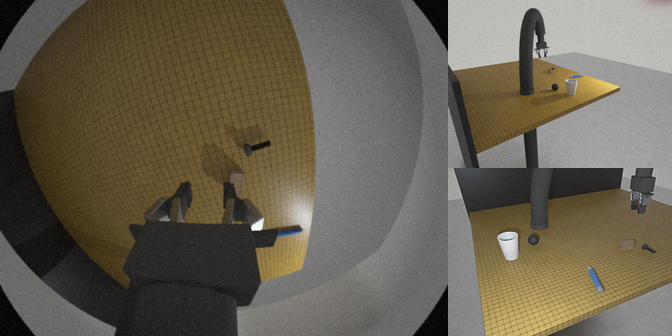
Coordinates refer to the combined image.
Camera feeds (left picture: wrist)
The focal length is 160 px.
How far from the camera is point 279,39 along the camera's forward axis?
8.38 inches

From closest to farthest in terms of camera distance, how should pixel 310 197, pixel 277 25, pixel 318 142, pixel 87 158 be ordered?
pixel 277 25 → pixel 87 158 → pixel 310 197 → pixel 318 142

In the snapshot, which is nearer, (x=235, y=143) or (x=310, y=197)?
(x=235, y=143)

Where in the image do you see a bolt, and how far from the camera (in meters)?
(255, 147), 0.283 meters

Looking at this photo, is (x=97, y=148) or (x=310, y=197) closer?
(x=97, y=148)

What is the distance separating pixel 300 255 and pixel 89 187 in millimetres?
721

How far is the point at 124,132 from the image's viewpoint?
26.6cm

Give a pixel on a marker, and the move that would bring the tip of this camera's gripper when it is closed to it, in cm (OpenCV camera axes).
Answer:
(290, 232), offset (20.5, 15.3, 20.6)

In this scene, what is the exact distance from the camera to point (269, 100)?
0.865 feet

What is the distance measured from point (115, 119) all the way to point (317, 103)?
1468 millimetres

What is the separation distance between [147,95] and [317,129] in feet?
4.743

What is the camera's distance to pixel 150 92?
241mm

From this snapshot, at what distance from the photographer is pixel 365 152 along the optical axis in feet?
4.550

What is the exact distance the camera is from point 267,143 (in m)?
0.281

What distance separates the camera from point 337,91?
1102 millimetres

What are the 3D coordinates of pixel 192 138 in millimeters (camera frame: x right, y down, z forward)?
(-58, -55, 283)

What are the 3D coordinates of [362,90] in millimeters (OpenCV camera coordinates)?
(1518, -853, 1081)

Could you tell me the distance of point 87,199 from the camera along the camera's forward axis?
1.063ft

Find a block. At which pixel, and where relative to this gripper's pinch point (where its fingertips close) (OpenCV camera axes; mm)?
(236,178), offset (42, -7, 107)

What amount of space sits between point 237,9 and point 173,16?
0.394ft
